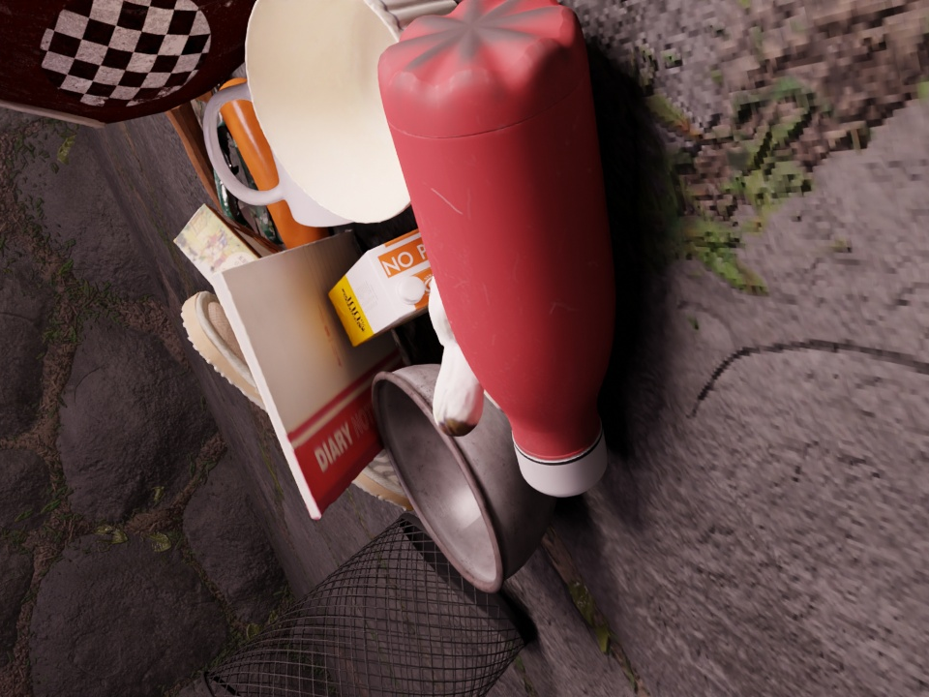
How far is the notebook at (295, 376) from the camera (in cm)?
58.9
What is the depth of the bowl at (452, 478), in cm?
53.9
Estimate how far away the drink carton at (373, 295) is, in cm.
53.7
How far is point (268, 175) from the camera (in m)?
0.711
